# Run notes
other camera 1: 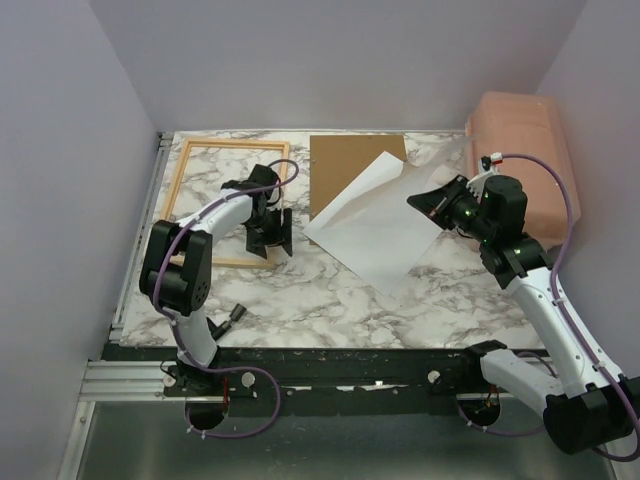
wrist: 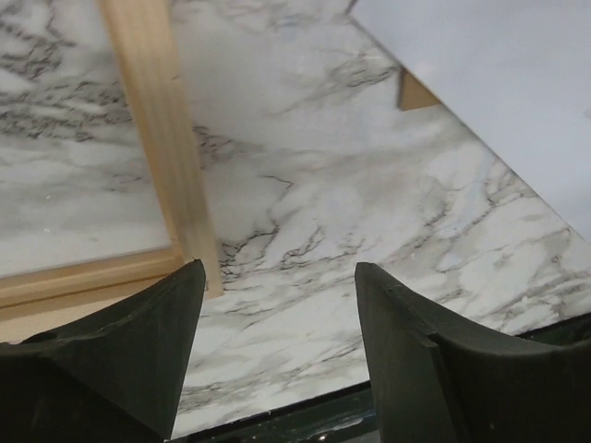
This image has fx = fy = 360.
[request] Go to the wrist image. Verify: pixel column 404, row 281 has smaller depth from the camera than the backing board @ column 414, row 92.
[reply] nope
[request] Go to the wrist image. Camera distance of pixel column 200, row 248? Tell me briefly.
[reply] The estimated depth of pixel column 200, row 248 from the camera is 171 mm.
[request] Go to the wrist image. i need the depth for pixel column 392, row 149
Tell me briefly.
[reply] The range from the camera to pixel column 392, row 149 is 174 mm.
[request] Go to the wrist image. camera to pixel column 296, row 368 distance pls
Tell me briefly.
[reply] Seen from the camera, pixel column 296, row 368 lies at a depth of 296 mm.
